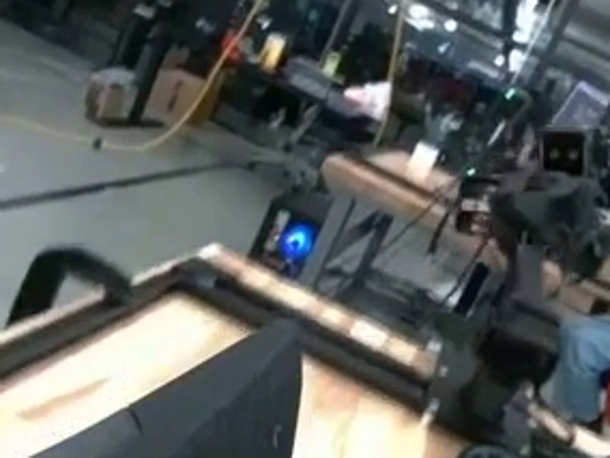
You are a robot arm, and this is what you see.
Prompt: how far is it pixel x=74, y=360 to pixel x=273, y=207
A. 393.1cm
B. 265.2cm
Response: B

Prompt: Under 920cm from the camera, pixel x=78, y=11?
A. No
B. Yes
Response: B

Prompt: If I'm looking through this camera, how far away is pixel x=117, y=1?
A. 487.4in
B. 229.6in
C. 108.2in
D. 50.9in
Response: B

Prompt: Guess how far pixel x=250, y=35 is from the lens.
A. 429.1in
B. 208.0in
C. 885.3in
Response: B

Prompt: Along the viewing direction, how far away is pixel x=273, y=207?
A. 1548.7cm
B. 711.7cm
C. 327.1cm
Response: C

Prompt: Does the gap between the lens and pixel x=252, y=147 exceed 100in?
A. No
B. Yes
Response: B

